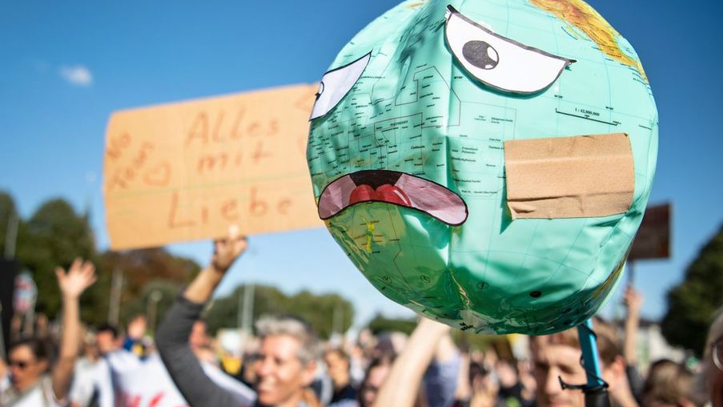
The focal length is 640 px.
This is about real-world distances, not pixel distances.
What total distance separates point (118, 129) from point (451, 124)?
260 centimetres

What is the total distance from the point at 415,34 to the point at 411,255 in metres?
0.38

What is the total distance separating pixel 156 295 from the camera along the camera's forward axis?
5390 cm

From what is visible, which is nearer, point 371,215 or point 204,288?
point 371,215

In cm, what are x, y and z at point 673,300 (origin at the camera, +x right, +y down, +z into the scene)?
(2247, 701, 4647)

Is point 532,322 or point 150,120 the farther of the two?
point 150,120

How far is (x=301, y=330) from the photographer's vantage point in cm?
298

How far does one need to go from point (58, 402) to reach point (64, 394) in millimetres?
59

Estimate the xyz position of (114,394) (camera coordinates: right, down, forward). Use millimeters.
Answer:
(-1469, 1133, 3761)

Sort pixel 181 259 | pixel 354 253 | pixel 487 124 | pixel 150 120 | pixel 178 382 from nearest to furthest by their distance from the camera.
pixel 487 124 < pixel 354 253 < pixel 178 382 < pixel 150 120 < pixel 181 259

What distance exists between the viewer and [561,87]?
3.24 ft

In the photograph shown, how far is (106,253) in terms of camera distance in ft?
187

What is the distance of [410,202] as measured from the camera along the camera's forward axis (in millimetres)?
1012

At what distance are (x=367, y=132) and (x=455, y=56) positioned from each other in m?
0.19

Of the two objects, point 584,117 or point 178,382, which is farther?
point 178,382

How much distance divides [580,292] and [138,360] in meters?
3.37

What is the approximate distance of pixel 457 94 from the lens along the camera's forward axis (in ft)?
3.23

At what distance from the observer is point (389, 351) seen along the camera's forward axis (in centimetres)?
358

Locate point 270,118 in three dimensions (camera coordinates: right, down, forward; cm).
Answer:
(-43, -40, 302)

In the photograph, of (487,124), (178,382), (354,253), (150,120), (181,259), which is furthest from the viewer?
(181,259)

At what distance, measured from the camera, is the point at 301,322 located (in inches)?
120

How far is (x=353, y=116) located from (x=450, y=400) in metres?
2.33

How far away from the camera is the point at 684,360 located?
14.4 ft
